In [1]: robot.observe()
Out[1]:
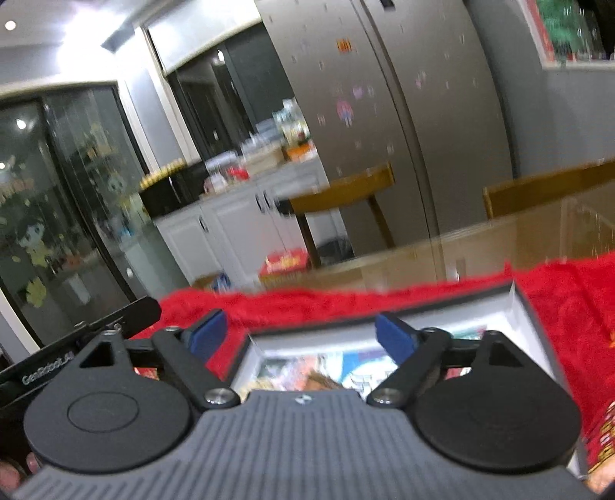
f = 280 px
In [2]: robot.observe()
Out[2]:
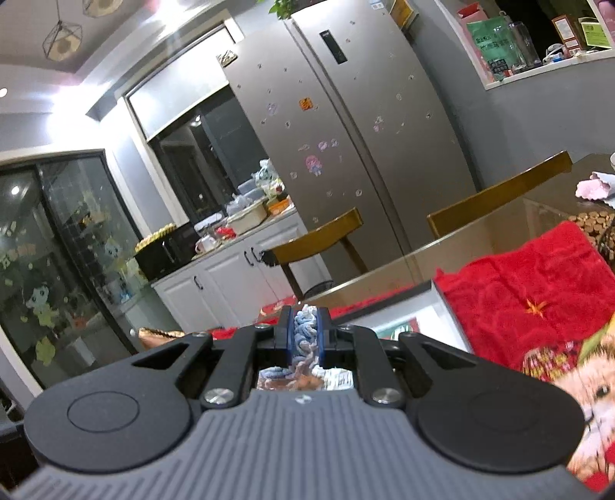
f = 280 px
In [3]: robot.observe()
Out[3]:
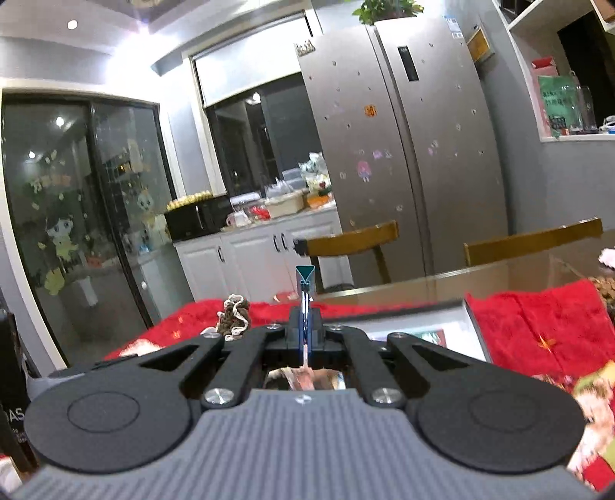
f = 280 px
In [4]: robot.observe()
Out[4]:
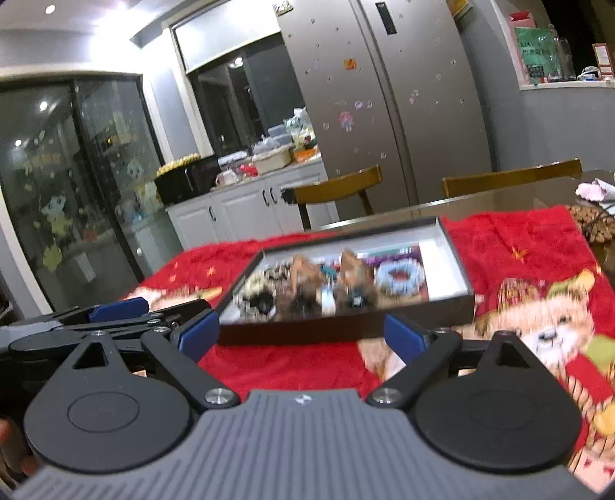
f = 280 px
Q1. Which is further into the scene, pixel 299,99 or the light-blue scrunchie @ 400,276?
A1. pixel 299,99

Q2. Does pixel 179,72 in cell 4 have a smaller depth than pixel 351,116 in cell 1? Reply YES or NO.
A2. NO

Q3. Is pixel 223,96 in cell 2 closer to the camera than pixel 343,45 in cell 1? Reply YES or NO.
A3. NO

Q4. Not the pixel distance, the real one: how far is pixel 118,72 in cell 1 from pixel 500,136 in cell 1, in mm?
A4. 2899 mm

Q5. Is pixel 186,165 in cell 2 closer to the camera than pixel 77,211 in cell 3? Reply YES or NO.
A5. NO

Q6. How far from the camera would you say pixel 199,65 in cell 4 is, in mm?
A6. 2057 mm

